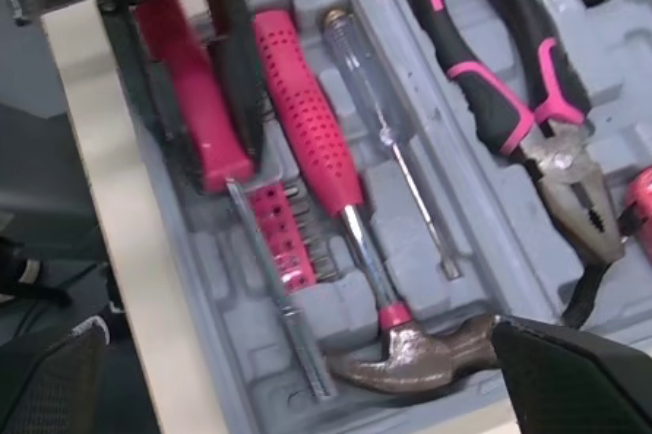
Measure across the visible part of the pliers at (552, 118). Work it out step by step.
True span ≈ 4.7 cm
Edges: (490, 148), (589, 101)
Span in the image = √((589 - 490)² + (148 - 101)²) = 110 px
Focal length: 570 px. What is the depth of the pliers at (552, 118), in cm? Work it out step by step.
Distance = focal length · true span / span in the image = 570 · 4.7 / 110 = 24.4 cm
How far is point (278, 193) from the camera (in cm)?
23.2
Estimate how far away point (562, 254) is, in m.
0.222
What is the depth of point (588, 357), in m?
0.074
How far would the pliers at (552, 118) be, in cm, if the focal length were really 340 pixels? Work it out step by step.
Distance = focal length · true span / span in the image = 340 · 4.7 / 110 = 14.5 cm
